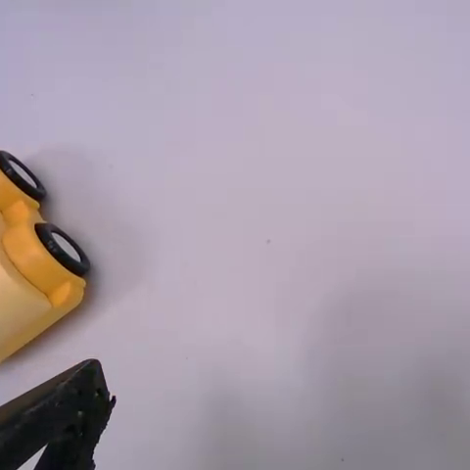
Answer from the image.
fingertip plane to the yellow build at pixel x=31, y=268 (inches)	2
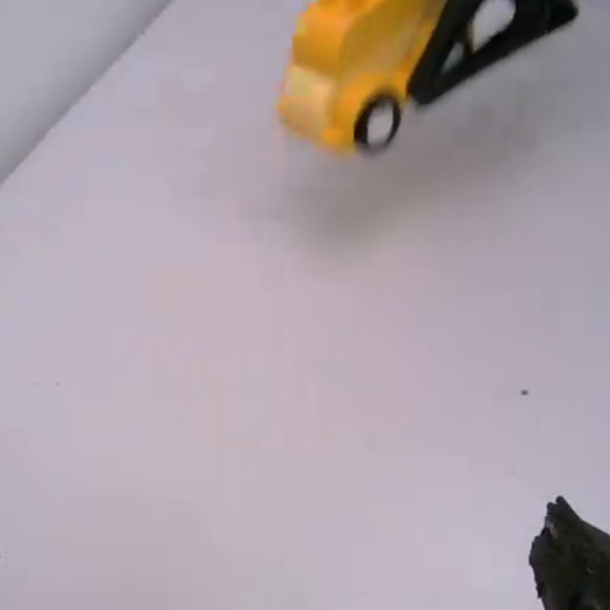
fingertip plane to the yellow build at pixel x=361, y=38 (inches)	8
